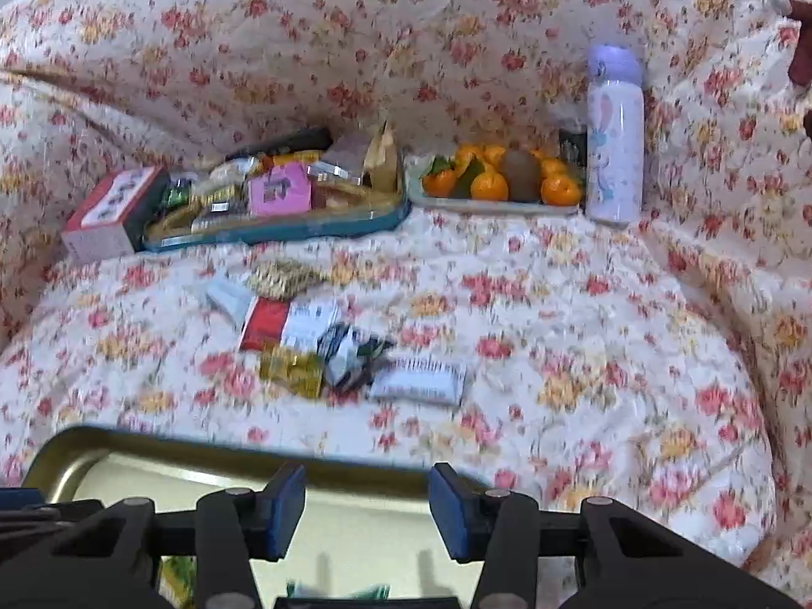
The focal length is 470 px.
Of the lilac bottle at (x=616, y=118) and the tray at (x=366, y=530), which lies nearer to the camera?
the tray

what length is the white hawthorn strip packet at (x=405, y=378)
0.059 m

